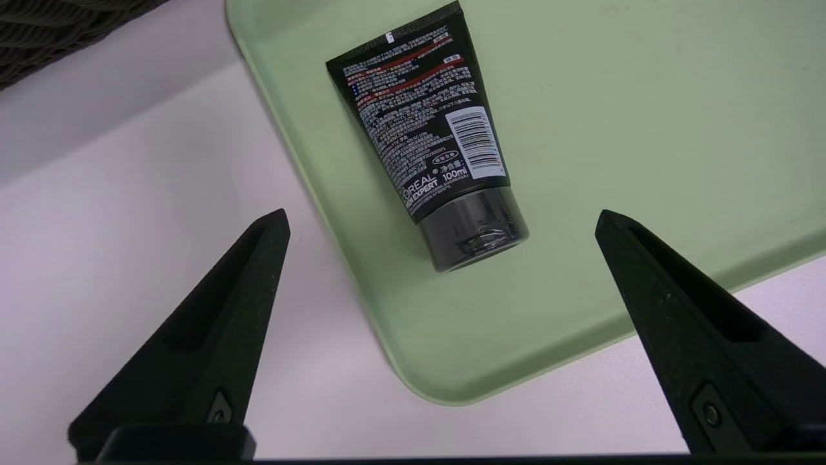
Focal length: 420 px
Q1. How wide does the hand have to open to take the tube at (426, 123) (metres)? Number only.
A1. 0.056

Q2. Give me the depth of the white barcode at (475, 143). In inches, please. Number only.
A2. 7.4

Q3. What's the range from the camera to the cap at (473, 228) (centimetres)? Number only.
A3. 18.2

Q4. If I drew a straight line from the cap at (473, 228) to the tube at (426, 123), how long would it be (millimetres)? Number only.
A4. 55

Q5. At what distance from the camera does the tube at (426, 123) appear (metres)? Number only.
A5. 0.195

